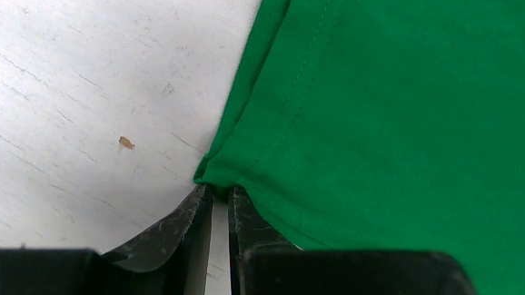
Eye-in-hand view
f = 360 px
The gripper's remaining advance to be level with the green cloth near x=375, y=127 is 1.8 centimetres.
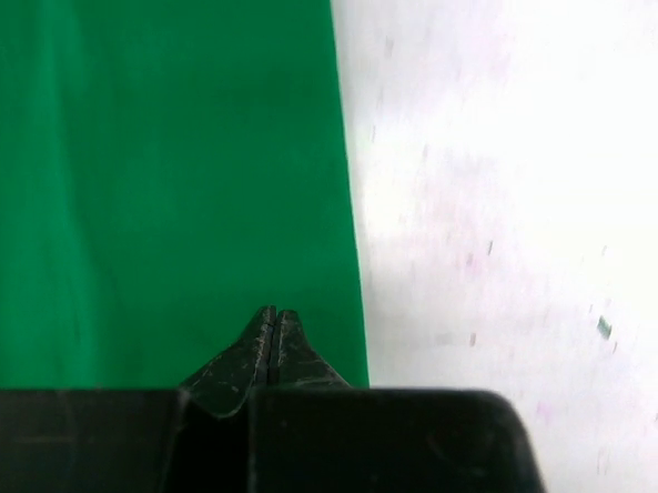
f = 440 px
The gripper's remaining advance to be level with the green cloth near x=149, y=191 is 5.4 centimetres.
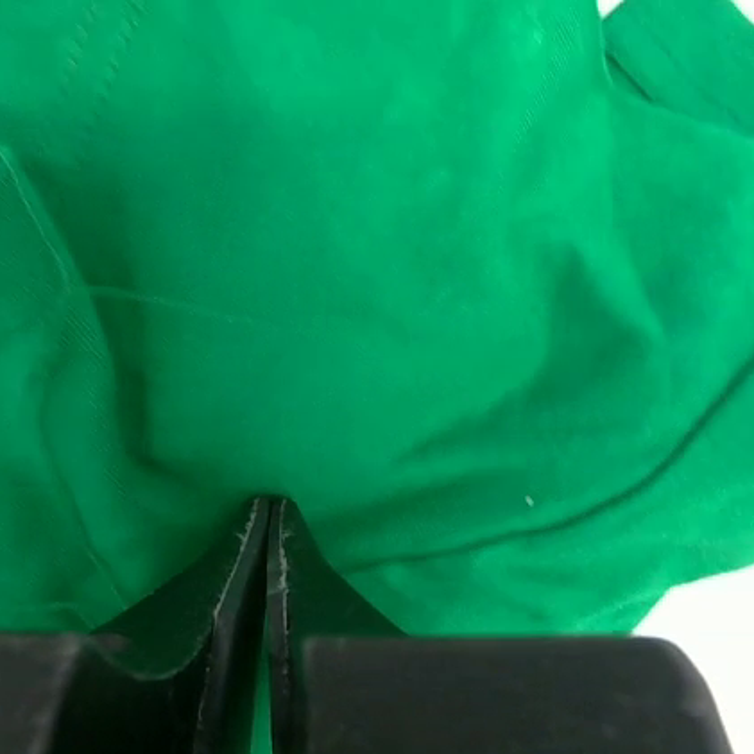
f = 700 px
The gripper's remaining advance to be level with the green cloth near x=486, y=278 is 3.5 centimetres.
